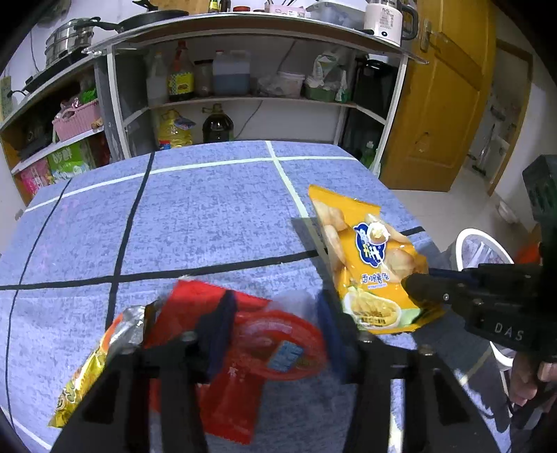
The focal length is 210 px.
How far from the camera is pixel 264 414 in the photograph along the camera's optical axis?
87 mm

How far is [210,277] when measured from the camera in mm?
145

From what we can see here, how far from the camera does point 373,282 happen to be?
14.2cm

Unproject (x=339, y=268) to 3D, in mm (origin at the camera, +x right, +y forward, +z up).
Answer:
(40, 128, -18)

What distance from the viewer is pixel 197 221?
181 mm

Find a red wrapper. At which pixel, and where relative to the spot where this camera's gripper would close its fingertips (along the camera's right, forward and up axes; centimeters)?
(251, 352), offset (-1.2, -3.3, -2.2)

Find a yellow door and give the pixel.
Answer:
(449, 105)

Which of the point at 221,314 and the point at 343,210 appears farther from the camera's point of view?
the point at 343,210

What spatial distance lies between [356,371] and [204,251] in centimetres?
13.3

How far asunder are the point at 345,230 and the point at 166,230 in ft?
0.481

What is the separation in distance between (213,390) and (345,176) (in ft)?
0.852

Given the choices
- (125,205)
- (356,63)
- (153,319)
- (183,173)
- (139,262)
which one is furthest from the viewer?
(356,63)

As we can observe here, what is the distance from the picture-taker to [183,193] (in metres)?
0.204

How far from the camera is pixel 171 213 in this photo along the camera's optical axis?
18.3cm

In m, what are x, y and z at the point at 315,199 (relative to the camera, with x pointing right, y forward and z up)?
(0.028, 0.145, 0.027)

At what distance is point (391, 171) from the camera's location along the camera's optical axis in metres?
0.954

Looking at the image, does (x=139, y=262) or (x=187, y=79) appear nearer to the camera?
(x=139, y=262)

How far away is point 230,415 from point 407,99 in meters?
1.096

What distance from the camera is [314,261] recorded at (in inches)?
6.40
